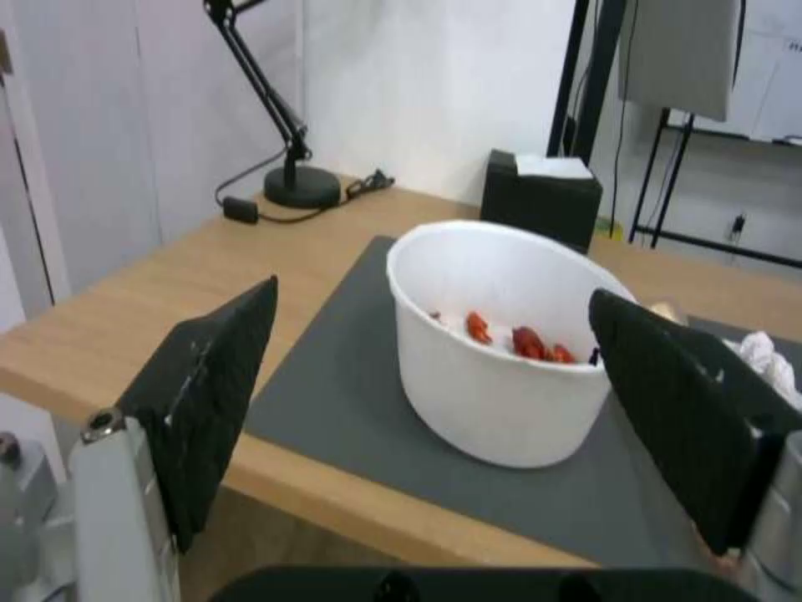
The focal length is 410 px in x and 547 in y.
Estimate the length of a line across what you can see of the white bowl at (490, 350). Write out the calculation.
Actual size ≈ 22.0 cm
Edge pixels: (464, 450), (523, 231)
Size in the image = √((523 − 464)² + (450 − 231)²) = 227 px
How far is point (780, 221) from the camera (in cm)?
260.6
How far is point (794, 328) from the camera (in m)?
0.605
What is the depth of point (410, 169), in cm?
94.0
